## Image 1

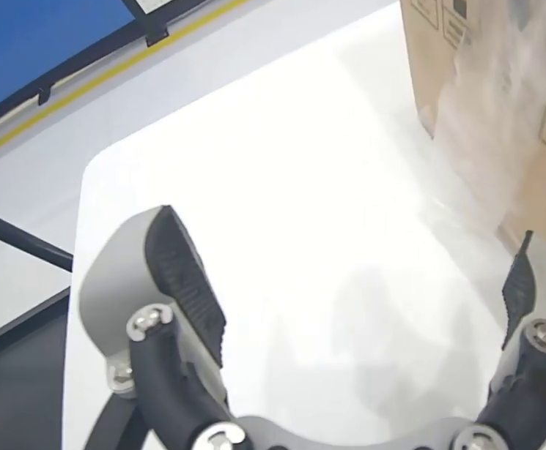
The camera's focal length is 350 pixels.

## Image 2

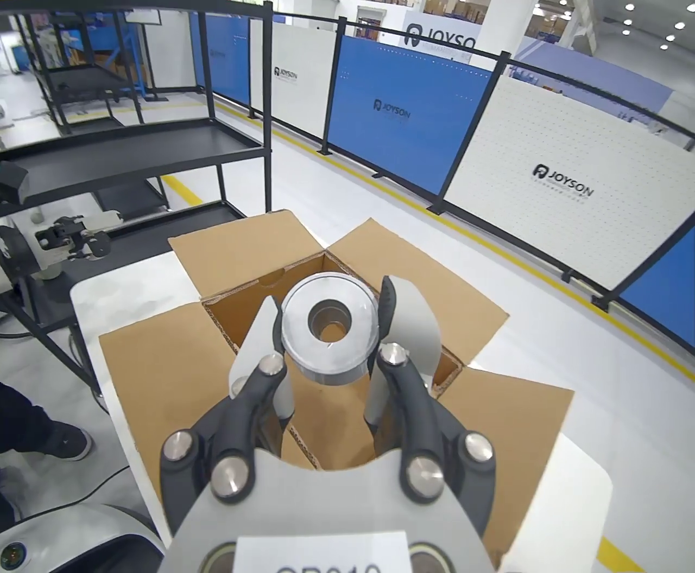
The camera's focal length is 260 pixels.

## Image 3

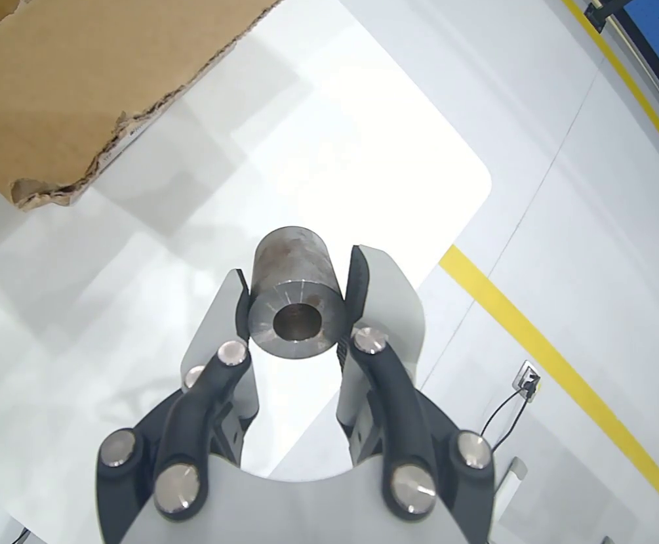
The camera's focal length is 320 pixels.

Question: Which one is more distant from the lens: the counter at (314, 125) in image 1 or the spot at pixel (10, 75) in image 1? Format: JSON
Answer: {"value": "spot at pixel (10, 75) in image 1"}

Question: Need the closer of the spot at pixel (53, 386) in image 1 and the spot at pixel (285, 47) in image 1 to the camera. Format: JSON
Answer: {"value": "spot at pixel (53, 386) in image 1"}

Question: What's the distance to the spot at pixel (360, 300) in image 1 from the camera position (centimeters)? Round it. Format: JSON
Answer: {"value_cm": 22}

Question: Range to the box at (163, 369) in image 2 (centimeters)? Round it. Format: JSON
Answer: {"value_cm": 30}

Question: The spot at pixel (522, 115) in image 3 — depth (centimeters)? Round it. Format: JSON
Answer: {"value_cm": 133}

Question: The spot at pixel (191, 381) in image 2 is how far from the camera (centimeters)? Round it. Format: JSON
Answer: {"value_cm": 30}

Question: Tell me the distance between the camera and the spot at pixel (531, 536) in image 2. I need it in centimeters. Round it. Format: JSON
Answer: {"value_cm": 37}

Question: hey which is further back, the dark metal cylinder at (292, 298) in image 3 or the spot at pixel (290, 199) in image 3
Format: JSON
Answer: {"value": "spot at pixel (290, 199) in image 3"}

